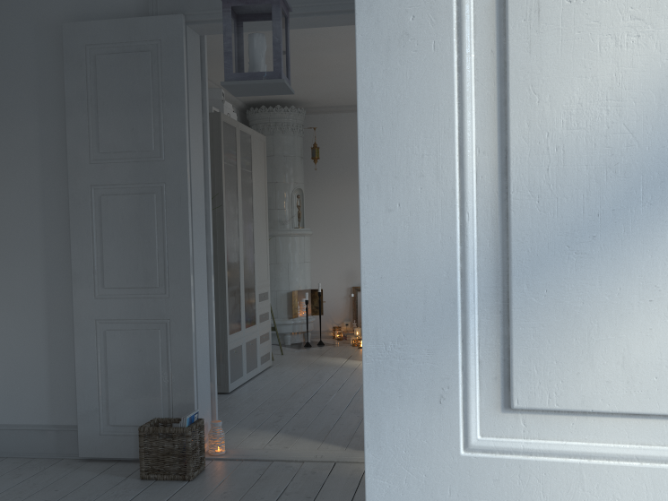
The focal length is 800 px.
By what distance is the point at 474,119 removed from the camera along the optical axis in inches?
37.4

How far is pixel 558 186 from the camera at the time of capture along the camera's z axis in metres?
0.91

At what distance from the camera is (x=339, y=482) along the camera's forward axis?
3.77 m

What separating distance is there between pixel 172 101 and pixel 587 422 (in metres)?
3.57

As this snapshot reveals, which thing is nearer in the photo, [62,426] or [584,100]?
[584,100]

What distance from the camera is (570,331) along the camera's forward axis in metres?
0.91

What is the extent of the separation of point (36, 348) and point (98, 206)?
2.89ft

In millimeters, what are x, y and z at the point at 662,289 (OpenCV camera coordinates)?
(364, 44, 881)

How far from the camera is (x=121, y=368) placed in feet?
13.8

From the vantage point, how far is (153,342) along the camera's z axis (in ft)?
13.7

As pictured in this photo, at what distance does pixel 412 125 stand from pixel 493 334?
10.6 inches

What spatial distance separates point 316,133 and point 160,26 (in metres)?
5.68

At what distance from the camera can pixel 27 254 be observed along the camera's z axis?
173 inches

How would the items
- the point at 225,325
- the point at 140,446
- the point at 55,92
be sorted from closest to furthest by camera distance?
the point at 140,446, the point at 55,92, the point at 225,325

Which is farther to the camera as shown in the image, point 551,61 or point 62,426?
point 62,426

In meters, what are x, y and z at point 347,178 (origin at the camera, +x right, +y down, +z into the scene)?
(0.16, -0.87, 9.75)

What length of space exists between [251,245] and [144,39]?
8.76 ft

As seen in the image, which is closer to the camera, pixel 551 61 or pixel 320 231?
pixel 551 61

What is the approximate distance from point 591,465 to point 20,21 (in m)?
4.28

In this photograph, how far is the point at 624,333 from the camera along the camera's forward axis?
893 mm

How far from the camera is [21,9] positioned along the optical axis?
172 inches

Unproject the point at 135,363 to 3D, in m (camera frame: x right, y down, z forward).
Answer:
(-1.05, 0.60, 4.21)

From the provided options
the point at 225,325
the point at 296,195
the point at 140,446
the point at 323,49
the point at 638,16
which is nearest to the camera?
the point at 638,16
